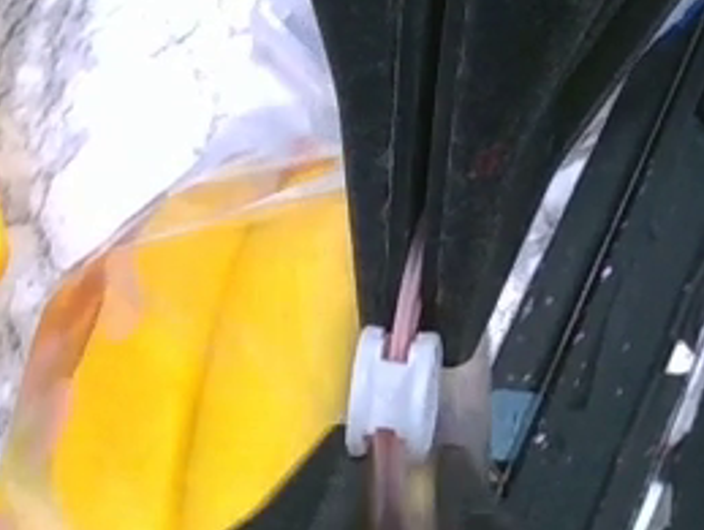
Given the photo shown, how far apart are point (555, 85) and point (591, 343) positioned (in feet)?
1.326

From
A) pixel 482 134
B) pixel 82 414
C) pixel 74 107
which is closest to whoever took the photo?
pixel 482 134

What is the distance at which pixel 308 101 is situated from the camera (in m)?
0.491

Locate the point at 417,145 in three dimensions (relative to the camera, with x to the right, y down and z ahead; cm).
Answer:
(0.7, -1.3, 11.4)

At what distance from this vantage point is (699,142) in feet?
1.736

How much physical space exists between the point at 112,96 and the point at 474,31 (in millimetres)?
393

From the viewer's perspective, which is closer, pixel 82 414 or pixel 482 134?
pixel 482 134

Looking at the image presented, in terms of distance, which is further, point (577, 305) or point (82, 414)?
point (577, 305)

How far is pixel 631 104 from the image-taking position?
1.734 feet

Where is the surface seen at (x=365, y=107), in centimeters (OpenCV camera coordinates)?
(0.2, -1.6, 11.3)

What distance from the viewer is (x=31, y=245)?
1.479 feet

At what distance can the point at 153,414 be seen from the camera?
0.812 ft

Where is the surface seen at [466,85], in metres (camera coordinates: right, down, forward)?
(0.011, -0.018, 0.105)

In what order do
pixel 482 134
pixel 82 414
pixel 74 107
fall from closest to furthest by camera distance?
pixel 482 134, pixel 82 414, pixel 74 107

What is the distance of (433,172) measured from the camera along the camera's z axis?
0.117 meters

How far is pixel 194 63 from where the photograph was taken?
0.486m

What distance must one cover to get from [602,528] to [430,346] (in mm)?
372

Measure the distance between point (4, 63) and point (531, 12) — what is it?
40.9 centimetres

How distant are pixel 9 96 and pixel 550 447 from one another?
28.0 cm

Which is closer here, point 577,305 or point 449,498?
point 449,498

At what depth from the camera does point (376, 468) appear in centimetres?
12.8

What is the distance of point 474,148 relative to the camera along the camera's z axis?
0.110 meters
